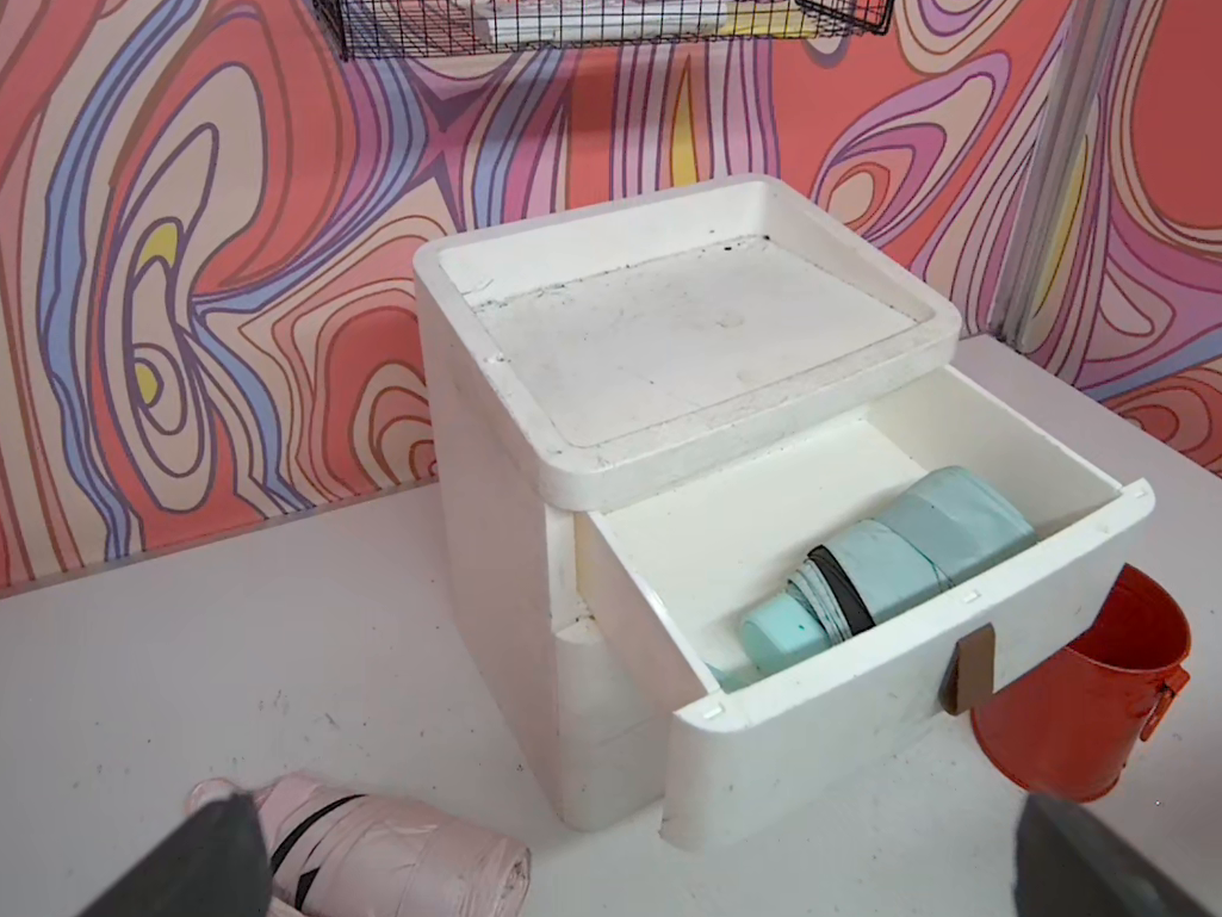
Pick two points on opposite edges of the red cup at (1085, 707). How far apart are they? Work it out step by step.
Real size ≈ 13.9 cm
Edges: (1011, 779), (1183, 615)
Size in the image = √((1183 − 1011)² + (779 − 615)²) = 238 px
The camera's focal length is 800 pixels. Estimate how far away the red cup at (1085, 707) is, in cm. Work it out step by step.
Distance = focal length × real size / size in the image = 800 × 13.9 / 238 = 46.7 cm
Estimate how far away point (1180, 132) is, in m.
0.798
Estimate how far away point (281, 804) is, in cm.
45.9
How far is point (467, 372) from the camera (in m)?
0.402
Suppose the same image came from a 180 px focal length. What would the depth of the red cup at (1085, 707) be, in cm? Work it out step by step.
Distance = focal length × real size / size in the image = 180 × 13.9 / 238 = 10.5 cm
